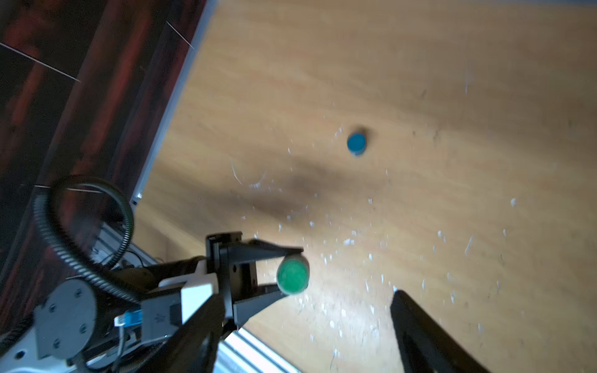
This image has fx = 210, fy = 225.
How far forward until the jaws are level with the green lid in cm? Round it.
9 centimetres forward.

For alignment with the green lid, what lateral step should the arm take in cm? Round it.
1 centimetre to the left.

